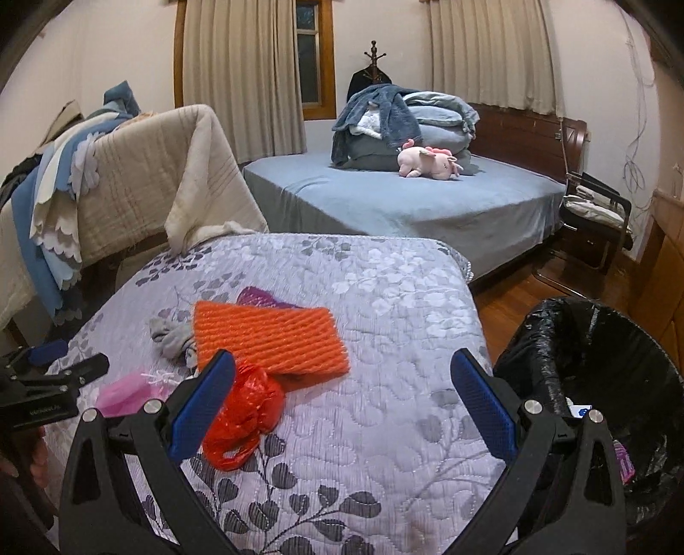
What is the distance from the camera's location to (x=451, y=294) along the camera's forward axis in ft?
1.03

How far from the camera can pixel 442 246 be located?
0.42 meters

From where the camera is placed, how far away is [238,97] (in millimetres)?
1839

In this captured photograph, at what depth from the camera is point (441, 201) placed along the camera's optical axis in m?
0.79

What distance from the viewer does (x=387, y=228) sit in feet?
2.15

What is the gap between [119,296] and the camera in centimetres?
33.5

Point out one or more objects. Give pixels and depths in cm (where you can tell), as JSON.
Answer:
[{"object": "pink foam sleeve", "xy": [124, 395]}, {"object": "blue bed", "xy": [406, 201], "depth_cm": 76.8}, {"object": "black liner", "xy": [598, 376]}, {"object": "orange foam net", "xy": [269, 337]}, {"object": "red plastic bag", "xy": [243, 410], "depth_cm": 15.6}, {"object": "pink plush toy", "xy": [427, 165], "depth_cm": 110.3}]

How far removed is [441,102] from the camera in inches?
44.38

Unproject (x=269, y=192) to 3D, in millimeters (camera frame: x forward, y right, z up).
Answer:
(1349, -408, 483)

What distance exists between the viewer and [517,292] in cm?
111.4

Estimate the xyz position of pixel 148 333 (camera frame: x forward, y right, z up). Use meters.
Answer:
(0.269, -0.256, -0.070)

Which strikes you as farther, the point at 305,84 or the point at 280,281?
the point at 305,84

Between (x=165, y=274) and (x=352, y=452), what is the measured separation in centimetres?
41.9

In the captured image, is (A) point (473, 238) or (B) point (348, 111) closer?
(A) point (473, 238)

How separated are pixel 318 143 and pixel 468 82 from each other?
1.75 m

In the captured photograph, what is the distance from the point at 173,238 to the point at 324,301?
322mm

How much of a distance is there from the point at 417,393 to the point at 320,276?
0.22 metres
